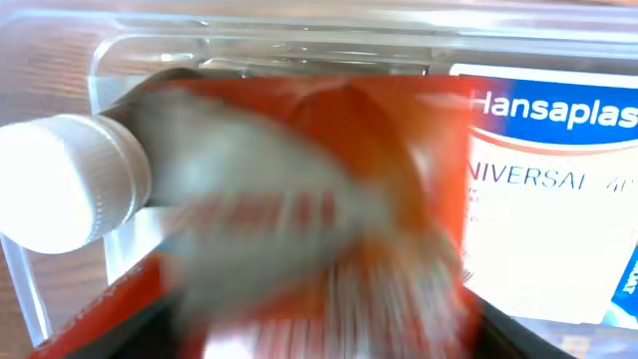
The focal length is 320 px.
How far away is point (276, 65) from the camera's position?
167 millimetres

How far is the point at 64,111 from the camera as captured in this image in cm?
18.9

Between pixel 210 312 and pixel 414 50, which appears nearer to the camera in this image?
pixel 210 312

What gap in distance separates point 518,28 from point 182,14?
0.539 feet

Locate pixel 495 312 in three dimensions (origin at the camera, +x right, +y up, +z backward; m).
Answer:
(0.039, -0.029, -0.070)

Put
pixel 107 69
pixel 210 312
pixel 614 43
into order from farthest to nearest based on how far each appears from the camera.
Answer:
pixel 107 69 → pixel 614 43 → pixel 210 312

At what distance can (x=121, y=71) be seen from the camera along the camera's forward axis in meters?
0.18

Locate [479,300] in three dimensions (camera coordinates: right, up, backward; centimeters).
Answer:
(3.9, -2.9, -7.7)

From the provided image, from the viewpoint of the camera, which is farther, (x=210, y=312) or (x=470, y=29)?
(x=470, y=29)

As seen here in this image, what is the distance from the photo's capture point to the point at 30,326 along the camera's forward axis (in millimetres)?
246

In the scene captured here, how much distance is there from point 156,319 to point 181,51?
146 millimetres

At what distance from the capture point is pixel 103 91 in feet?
0.60

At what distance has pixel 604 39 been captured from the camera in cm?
14.6

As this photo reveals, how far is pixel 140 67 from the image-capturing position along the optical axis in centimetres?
17.6

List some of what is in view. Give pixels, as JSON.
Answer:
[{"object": "white-capped bottle", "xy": [64, 184]}, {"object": "blurred orange-red box", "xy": [300, 199]}, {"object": "Hansaplast box", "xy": [548, 199]}]

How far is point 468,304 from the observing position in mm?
75

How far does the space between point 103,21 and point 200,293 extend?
17.2cm
